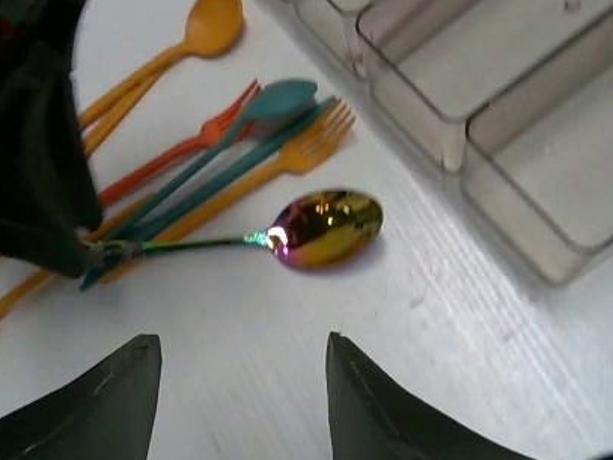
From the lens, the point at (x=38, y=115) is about 207 mm away.
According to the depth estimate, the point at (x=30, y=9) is 190 mm from the camera.
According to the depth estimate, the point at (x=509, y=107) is 284 mm from the camera.
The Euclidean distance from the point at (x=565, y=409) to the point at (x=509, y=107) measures 143 mm.
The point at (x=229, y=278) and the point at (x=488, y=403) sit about 151 mm from each other.
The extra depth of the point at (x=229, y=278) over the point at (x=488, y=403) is 49 mm.
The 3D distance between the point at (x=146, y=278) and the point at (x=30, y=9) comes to 183 mm.
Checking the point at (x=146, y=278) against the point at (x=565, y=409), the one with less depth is the point at (x=565, y=409).
